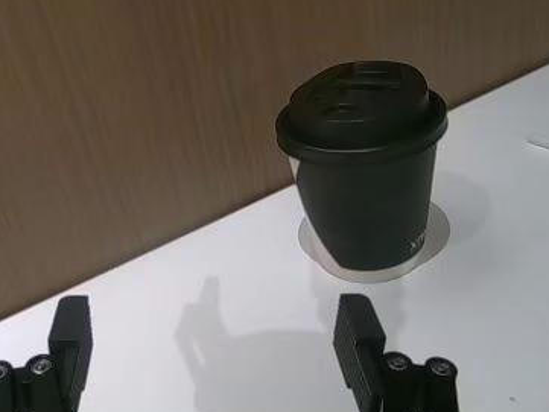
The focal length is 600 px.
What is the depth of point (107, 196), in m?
0.397
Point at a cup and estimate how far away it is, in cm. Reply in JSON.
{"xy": [364, 166], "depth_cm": 29.3}
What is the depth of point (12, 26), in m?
0.331
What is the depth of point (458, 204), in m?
0.393
